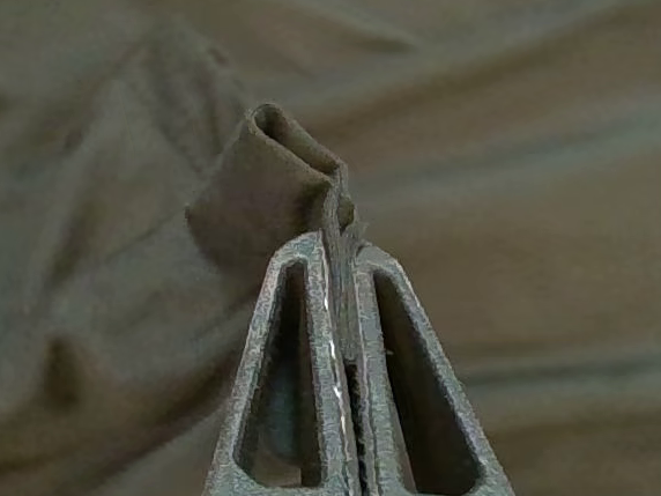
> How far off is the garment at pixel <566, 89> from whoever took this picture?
27.9 centimeters
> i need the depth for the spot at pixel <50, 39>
24.1 centimeters
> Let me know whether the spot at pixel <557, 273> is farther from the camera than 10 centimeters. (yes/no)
yes
